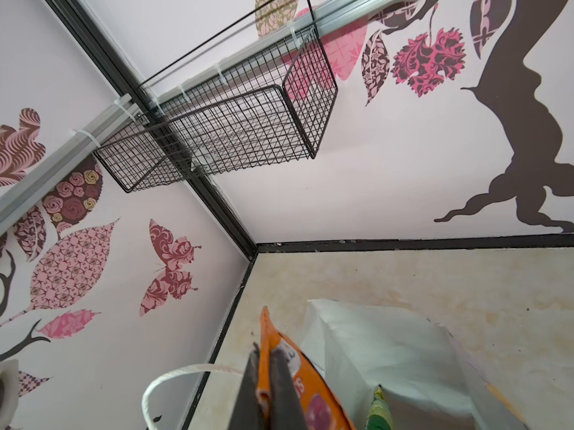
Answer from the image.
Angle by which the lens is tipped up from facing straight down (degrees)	53
